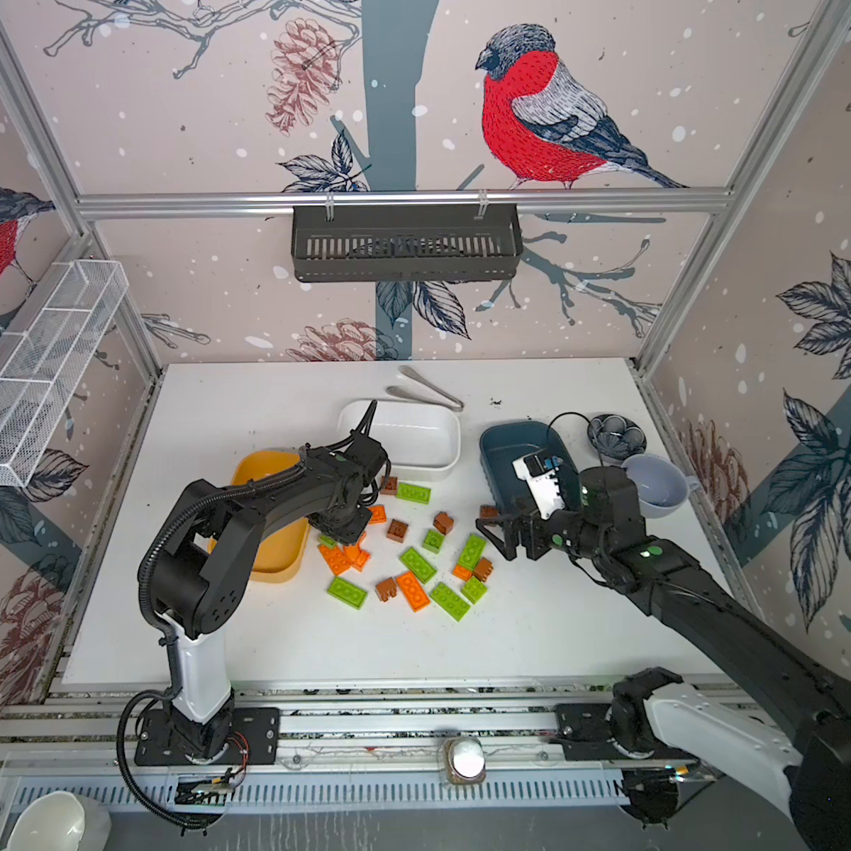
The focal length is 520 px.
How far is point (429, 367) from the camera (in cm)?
124.4
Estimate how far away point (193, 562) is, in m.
0.507
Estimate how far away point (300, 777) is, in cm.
71.5
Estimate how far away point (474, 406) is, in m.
1.172
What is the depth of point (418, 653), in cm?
83.1
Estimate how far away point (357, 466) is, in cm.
71.5
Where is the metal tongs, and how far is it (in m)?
(420, 388), 1.214 m
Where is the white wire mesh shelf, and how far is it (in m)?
(34, 371), 0.806 m
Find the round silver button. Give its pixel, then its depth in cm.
(465, 757), 63.5 cm
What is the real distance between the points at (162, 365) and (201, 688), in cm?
87.8
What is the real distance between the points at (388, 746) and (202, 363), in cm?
93.0
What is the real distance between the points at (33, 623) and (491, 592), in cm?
76.7
